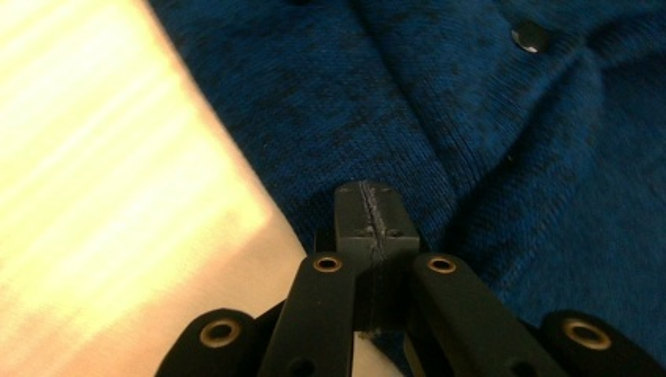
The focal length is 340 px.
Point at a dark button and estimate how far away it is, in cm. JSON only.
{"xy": [530, 38], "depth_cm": 11.2}
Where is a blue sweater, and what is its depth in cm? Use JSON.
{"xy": [390, 91], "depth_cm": 10.1}
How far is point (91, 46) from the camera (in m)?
0.119
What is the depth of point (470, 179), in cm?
9.6
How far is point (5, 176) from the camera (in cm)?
11.0
